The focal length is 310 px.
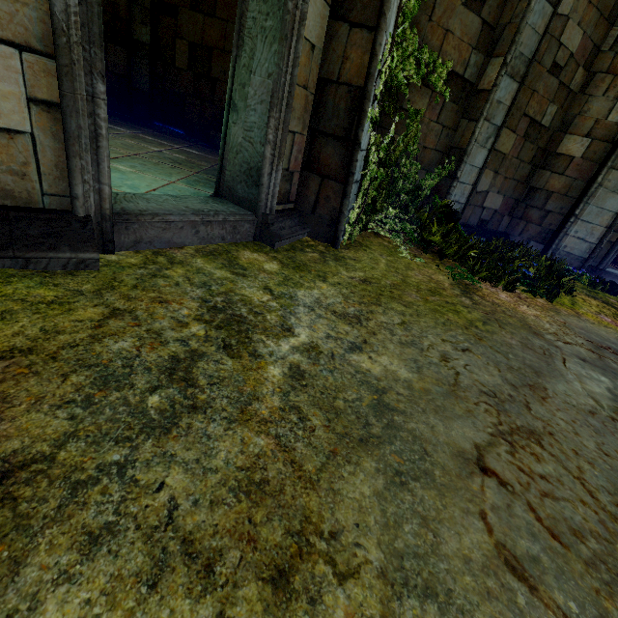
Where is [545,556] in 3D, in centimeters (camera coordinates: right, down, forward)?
(102, 107, 133)

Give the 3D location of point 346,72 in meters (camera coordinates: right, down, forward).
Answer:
(0.44, -2.77, 3.62)

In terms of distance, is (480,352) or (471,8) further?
(471,8)

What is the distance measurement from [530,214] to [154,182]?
372 inches

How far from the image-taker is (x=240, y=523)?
1128mm

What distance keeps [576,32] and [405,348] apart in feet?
29.8

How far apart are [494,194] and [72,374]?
9.49 m

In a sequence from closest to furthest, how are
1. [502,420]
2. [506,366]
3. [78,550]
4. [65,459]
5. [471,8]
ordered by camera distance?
[78,550], [65,459], [502,420], [506,366], [471,8]

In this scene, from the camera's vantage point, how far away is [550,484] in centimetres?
168

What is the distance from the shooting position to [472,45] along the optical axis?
227 inches

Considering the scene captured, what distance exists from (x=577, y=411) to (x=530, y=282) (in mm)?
3262

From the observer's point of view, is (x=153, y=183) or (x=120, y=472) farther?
(x=153, y=183)

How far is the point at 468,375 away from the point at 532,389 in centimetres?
57

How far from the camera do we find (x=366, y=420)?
177 cm

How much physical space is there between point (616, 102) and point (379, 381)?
33.3 ft

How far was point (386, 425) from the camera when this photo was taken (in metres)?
1.77

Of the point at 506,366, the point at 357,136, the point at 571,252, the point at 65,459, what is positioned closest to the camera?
the point at 65,459

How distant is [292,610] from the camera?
96 centimetres

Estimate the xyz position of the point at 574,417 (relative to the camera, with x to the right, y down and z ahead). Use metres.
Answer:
(1.97, 0.81, 2.29)

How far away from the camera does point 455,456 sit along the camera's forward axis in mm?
1683

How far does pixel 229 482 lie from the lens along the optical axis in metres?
1.25

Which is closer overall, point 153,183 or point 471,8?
point 153,183

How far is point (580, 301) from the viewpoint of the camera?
542cm
